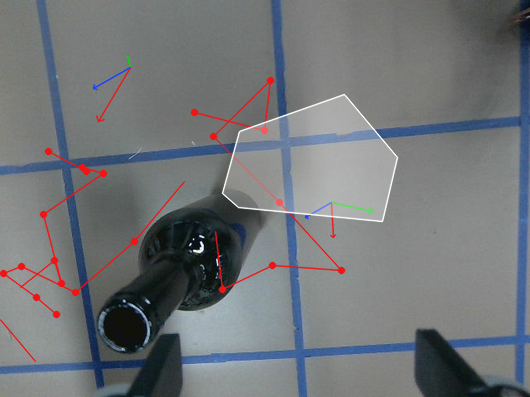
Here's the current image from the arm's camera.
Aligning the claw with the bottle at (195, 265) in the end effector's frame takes 5.4 cm to the left and 1.4 cm up.
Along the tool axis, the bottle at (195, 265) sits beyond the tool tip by 6.4 cm.
